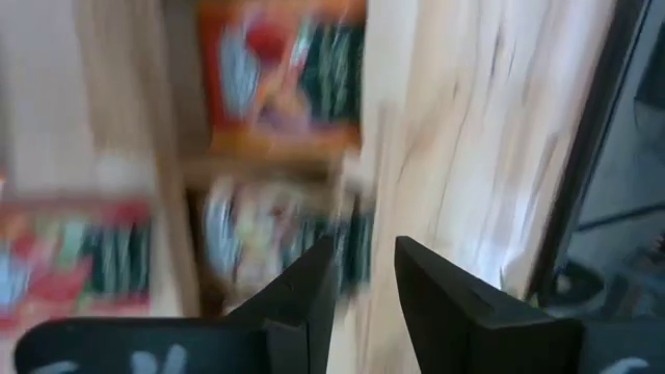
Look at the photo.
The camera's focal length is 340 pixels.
Input: What's the 3D distance the spot at pixel (398,48) to the spot at pixel (322,316)?
Output: 184mm.
Input: What's the 3D distance the spot at pixel (513,85) to the spot at pixel (450,299)?
Output: 261mm.
Input: What's the 3D distance the spot at pixel (614,283) to the spot at pixel (233,230)?
Output: 3987mm.
Input: Is the camera more than 50mm away from the spot at pixel (322,316)? Yes or no?
Output: Yes.
